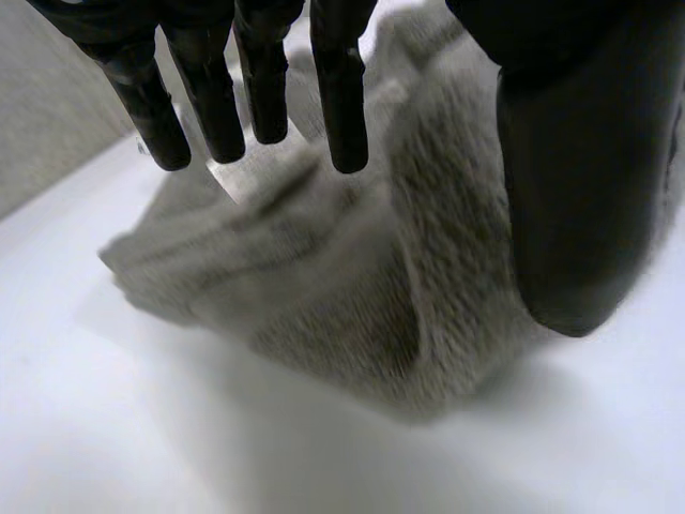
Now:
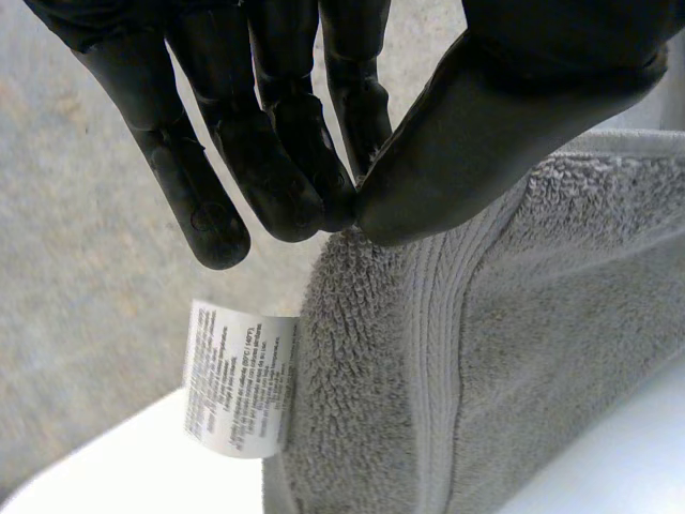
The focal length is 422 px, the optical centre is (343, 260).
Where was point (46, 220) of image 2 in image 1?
out of view
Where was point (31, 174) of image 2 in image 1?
out of view
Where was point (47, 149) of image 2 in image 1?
out of view
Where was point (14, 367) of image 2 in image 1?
out of view
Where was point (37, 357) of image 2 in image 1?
out of view
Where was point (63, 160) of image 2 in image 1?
out of view
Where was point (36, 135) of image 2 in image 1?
out of view
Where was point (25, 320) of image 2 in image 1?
out of view
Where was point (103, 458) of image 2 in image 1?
out of view
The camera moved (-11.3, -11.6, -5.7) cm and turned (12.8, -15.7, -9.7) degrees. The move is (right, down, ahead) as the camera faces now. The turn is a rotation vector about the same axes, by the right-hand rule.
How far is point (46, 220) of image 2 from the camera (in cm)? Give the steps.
Match in image 1: out of view, so can't triangulate
Estimated depth ≈ 52.3 cm
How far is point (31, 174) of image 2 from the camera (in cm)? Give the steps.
Match in image 1: out of view, so can't triangulate
Estimated depth ≈ 50.9 cm
